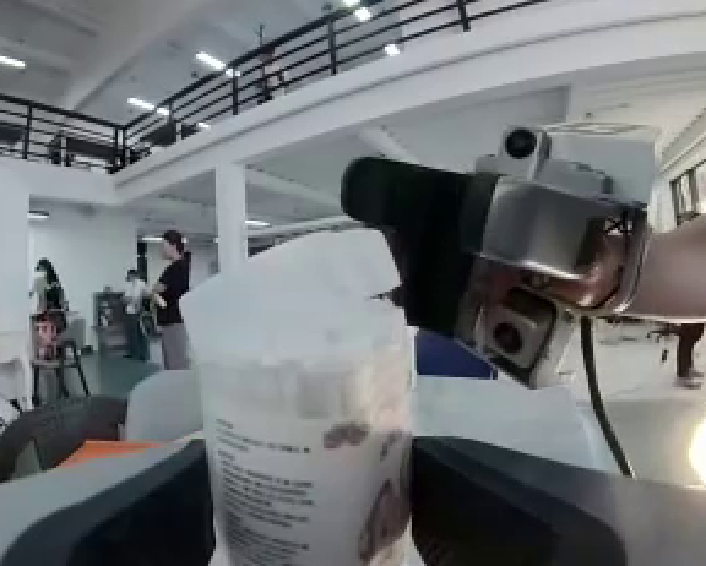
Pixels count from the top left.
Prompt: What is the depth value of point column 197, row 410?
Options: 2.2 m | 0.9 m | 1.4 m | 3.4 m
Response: 0.9 m

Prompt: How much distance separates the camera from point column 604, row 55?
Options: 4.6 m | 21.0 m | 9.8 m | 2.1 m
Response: 2.1 m

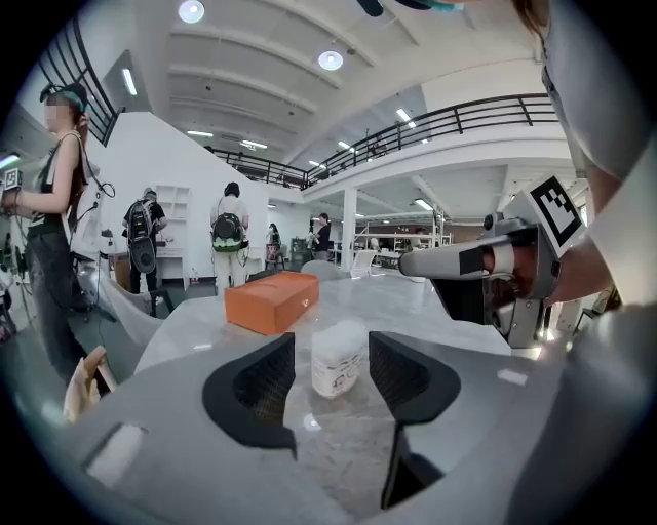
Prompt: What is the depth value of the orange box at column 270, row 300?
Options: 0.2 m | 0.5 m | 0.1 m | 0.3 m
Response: 0.3 m

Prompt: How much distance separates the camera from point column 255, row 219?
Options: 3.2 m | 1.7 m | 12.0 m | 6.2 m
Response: 3.2 m

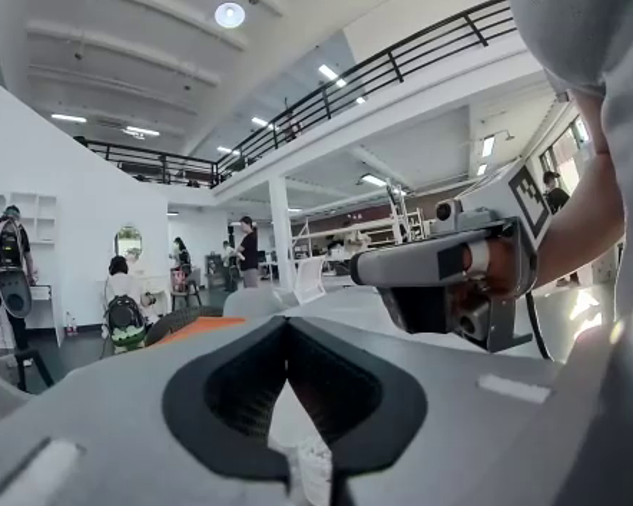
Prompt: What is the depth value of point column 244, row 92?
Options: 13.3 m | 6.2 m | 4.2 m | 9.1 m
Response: 4.2 m

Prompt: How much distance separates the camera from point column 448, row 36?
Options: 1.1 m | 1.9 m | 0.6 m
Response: 1.9 m

